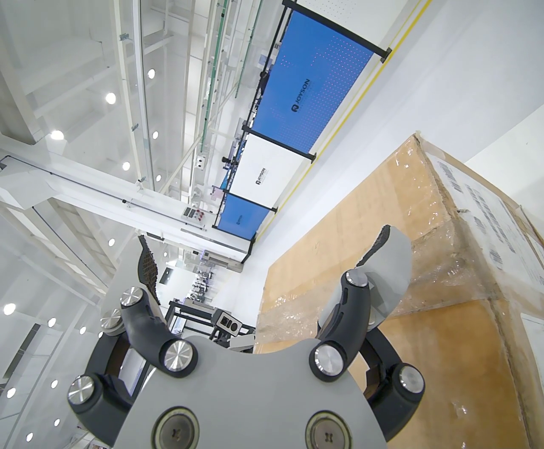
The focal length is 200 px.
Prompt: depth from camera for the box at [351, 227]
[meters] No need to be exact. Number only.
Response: 0.2

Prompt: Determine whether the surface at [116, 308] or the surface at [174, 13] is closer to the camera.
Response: surface at [116, 308]

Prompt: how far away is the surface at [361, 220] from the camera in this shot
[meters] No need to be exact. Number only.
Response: 0.2

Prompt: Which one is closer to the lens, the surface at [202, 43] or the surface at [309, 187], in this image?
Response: surface at [309, 187]

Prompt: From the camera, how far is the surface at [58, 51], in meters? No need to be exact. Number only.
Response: 2.4

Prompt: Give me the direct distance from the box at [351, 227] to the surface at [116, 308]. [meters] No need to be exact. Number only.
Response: 0.2

